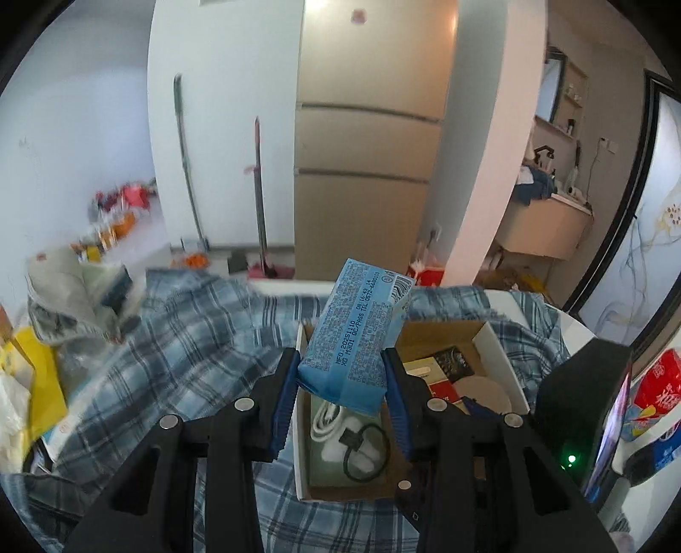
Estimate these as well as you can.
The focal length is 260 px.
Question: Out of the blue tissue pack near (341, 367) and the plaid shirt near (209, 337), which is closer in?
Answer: the blue tissue pack

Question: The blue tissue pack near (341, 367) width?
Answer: 36 mm

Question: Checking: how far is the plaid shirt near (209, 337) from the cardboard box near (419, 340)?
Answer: 257 mm

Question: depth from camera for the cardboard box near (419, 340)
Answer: 314 mm

